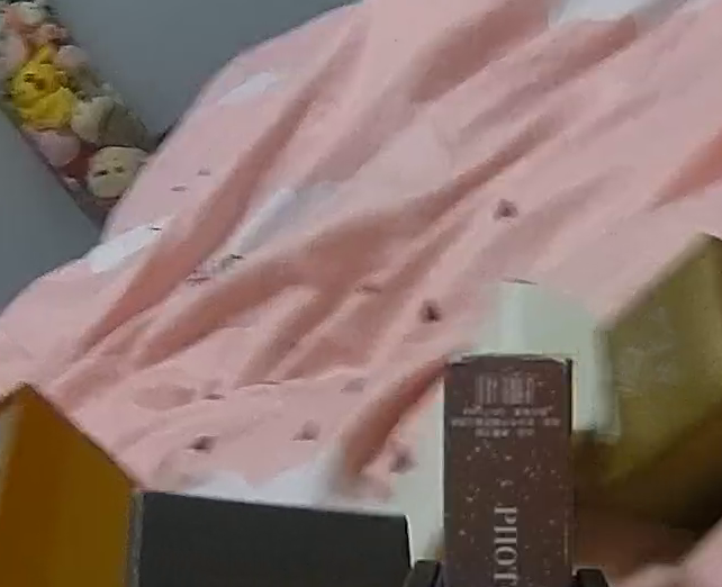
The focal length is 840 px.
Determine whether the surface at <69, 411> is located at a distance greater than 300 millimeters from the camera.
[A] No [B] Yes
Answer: B
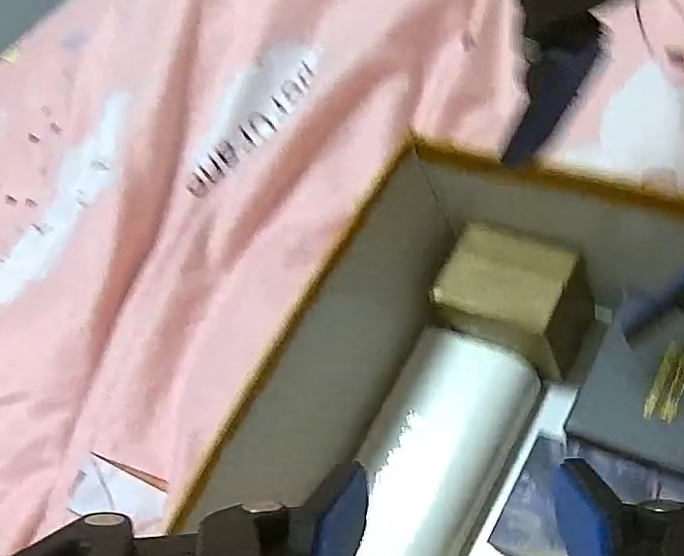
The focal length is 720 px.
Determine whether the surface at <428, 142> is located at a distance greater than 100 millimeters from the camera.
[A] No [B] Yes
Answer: B
